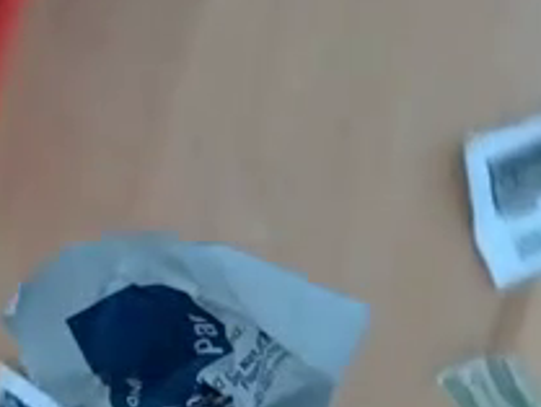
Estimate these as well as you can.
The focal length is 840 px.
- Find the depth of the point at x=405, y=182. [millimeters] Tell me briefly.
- Somewhere near 305 millimeters.
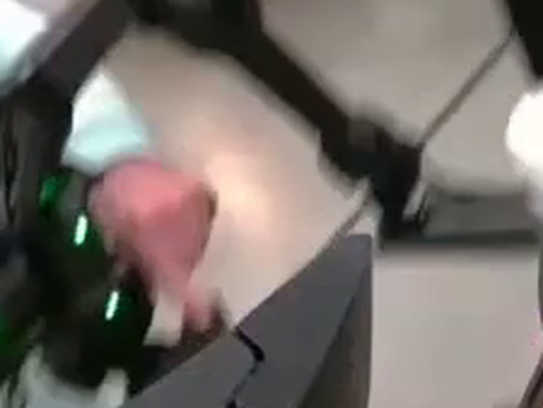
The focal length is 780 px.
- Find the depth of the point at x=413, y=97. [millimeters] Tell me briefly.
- Somewhere near 3472 millimeters.
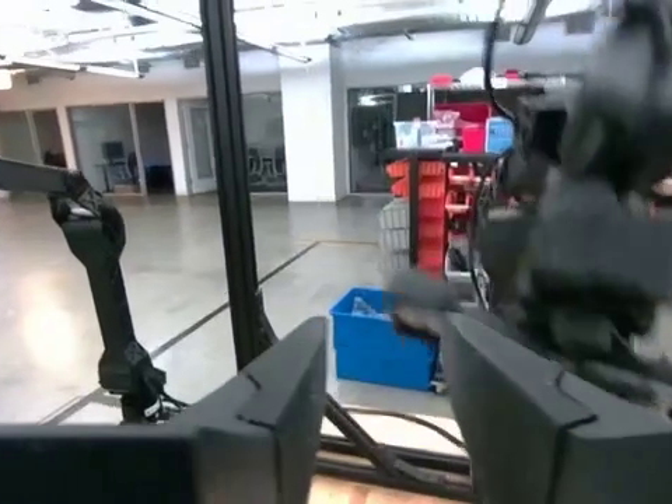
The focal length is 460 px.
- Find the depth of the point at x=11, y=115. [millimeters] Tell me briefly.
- Somewhere near 5426 millimeters.
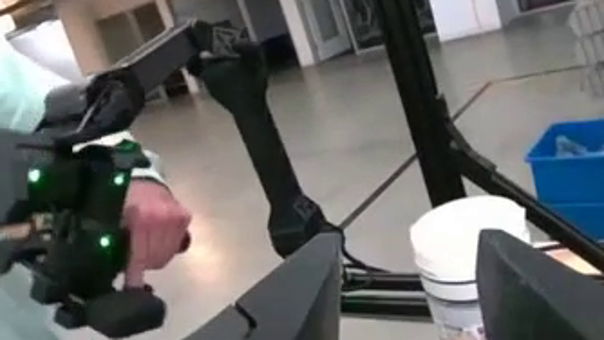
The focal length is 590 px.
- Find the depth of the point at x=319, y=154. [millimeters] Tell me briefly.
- Somewhere near 4379 millimeters.
